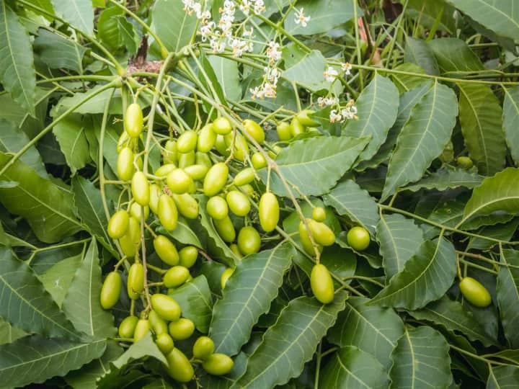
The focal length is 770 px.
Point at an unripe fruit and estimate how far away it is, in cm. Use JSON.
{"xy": [321, 284], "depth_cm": 32.6}
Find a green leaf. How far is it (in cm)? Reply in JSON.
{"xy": [422, 137], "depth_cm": 37.4}
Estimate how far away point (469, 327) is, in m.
0.343
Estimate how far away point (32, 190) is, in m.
0.348
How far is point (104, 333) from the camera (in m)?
0.325
